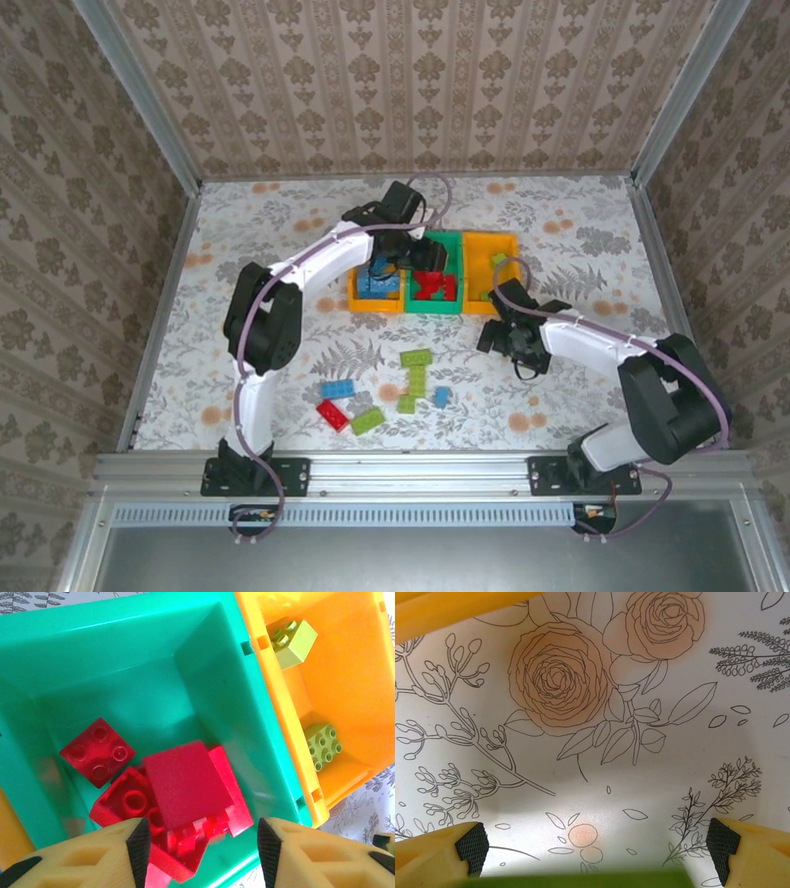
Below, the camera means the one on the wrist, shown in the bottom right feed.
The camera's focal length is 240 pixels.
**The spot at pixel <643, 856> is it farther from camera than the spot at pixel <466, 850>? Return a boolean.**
true

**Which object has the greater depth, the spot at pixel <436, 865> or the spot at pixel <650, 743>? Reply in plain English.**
The spot at pixel <650, 743>, by depth.

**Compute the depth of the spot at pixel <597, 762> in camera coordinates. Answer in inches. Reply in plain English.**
Roughly 3.7 in.

